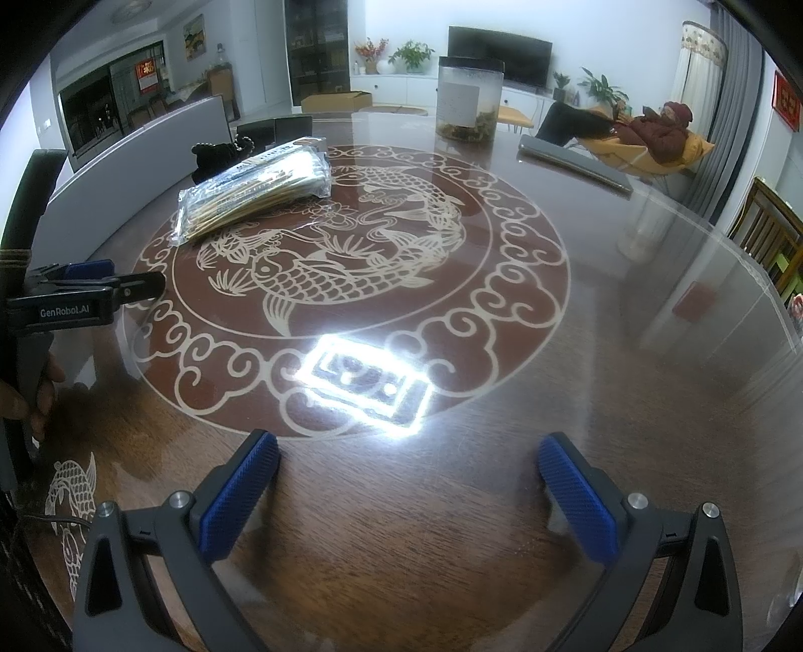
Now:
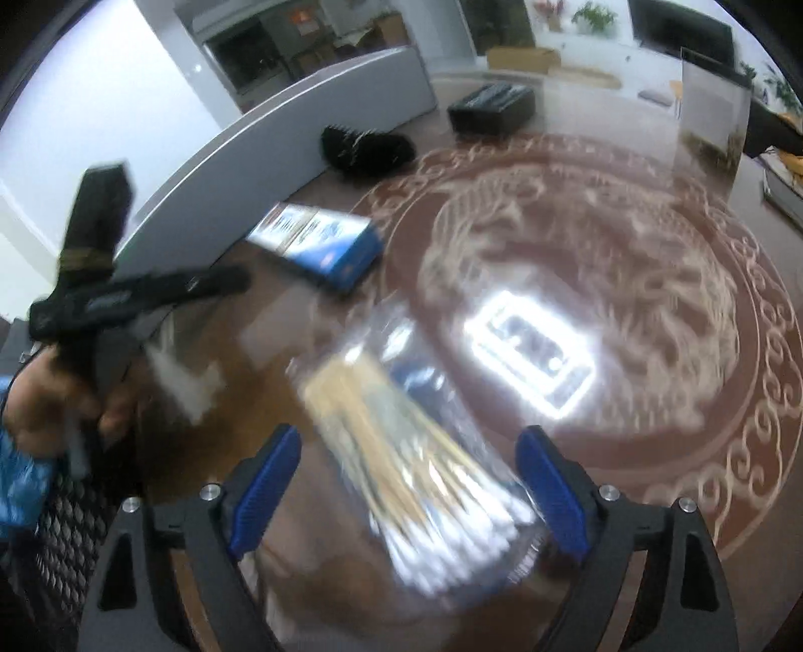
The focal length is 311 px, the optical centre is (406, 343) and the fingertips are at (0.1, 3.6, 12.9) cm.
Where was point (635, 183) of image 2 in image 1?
[375, 165]
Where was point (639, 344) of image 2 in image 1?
[358, 250]
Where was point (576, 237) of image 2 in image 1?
[313, 205]
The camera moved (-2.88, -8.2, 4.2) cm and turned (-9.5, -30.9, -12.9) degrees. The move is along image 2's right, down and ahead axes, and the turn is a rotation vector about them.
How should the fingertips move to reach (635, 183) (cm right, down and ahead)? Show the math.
In image 1: (375, 165)
Lens distortion: too large to triangulate
Depth ≈ 16.5 cm
Right of the camera ≈ 17.6 cm
Down from the camera ≈ -12.3 cm
Offset = (right, down, depth) − fingertips = (17.6, -12.3, 16.5) − (0.1, 3.6, 12.9) = (17.5, -15.9, 3.6) cm
Would closing now pinch that exact spot? no
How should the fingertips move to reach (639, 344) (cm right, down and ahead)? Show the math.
In image 1: (358, 250)
Lens distortion: large, but it has little effect on this depth
Without the rotation = (358, 250) rotated by (9.5, 30.9, 12.9) degrees = (568, 189)
Disparity in y = 189 − 344 = -155 px
Pixels from centre = 189 − 343 = -154 px
Depth = (focal length × move down − pixels from centre × move ahead) / disparity = (311 × (-8.2) − (-154) × 4.2) / (-155) = (-2550.2 − (-646.8)) / (-155) = -1903.4 / (-155) = 12.3 cm
Right of the camera ≈ 11.7 cm
Down from the camera ≈ 0.0 cm
Offset = (right, down, depth) − fingertips = (11.7, 0.0, 12.3) − (0.1, 3.6, 12.9) = (11.6, -3.6, -0.6) cm
Would closing now pinch that exact spot? no
